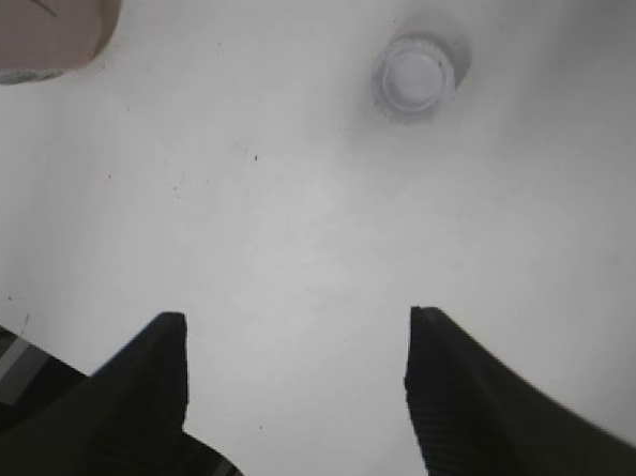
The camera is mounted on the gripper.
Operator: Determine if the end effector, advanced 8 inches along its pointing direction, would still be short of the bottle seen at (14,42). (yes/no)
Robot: no
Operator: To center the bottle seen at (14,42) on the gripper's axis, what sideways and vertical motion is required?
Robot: It's 9.3 centimeters to the left and 5.9 centimeters up in the gripper's frame.
